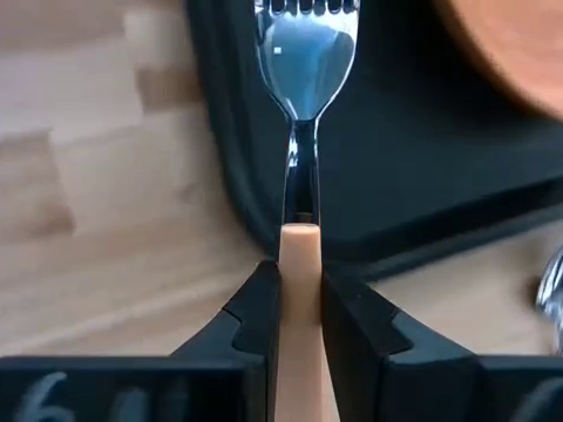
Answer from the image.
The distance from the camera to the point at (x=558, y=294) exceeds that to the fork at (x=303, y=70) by 16 cm.
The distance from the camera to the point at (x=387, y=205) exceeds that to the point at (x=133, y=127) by 5 cm.
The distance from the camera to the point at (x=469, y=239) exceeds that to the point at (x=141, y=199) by 4 cm.
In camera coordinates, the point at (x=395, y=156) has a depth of 21 cm.
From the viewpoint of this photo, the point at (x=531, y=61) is 23 cm away.
